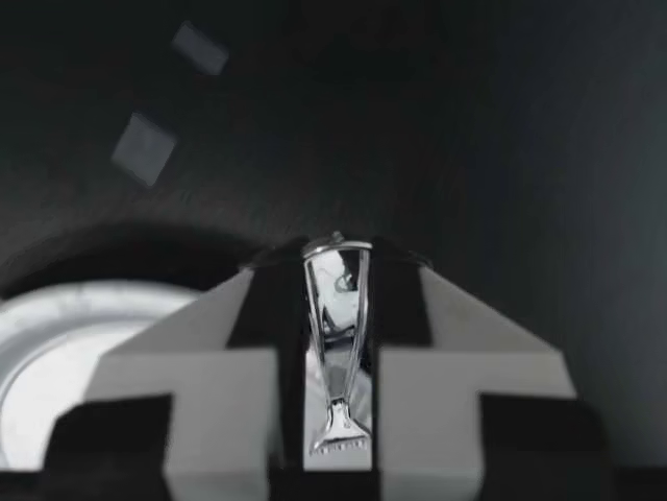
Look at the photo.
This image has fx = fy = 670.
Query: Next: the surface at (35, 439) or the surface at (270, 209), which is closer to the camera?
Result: the surface at (270, 209)
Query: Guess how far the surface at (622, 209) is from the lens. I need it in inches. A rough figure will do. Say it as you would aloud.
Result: ten inches
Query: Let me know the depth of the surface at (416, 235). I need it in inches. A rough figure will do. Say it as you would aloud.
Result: ten inches
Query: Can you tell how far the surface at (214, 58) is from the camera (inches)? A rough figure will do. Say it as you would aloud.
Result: nine inches
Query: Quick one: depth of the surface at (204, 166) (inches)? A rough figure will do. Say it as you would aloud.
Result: ten inches
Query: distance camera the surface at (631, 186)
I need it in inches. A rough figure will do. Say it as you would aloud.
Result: nine inches
